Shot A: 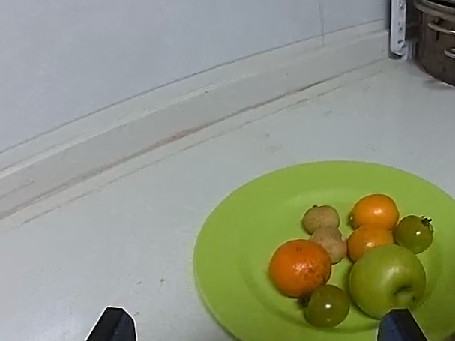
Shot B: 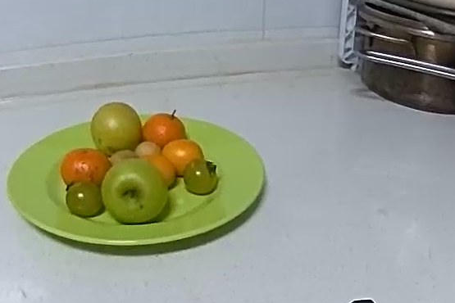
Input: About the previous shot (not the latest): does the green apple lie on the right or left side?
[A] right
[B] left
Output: [A] right
